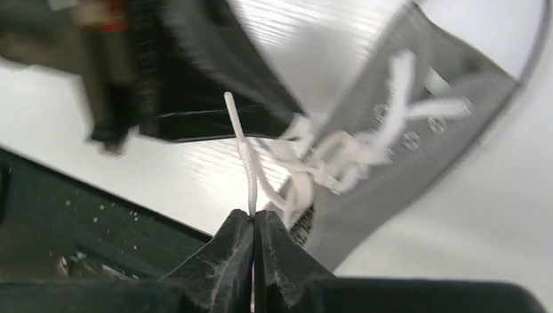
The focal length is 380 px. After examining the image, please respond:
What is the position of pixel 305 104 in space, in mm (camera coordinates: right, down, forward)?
(21, -38, 283)

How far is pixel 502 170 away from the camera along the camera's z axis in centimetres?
25.0

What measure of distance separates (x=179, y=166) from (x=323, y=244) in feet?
0.48

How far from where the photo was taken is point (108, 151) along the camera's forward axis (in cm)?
17.7

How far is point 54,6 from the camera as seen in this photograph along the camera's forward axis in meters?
0.13

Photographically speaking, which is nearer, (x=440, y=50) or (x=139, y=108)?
(x=139, y=108)

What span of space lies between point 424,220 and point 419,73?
104 mm

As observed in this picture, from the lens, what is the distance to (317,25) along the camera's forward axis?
27.5 cm

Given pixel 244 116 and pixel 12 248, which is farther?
pixel 12 248

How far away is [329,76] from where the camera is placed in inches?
10.87

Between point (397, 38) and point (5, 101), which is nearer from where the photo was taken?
point (397, 38)

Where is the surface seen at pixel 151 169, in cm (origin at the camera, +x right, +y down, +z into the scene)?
(-10.7, 1.1, 32.4)

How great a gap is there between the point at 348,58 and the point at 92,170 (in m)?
0.24

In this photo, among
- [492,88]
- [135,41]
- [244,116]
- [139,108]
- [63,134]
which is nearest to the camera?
[135,41]

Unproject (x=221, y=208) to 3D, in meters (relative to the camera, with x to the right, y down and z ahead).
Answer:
(-0.044, 0.042, 0.308)

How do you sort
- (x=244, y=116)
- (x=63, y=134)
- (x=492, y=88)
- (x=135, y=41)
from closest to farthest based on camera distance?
(x=135, y=41) < (x=244, y=116) < (x=492, y=88) < (x=63, y=134)

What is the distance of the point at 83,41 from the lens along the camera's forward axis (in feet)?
0.44

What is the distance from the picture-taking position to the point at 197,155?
1.019 ft

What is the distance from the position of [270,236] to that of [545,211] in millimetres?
217

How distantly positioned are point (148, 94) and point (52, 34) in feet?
0.13

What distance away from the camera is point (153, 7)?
0.13 meters

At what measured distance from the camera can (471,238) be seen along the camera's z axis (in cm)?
25.9

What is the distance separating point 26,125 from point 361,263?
1.094 ft
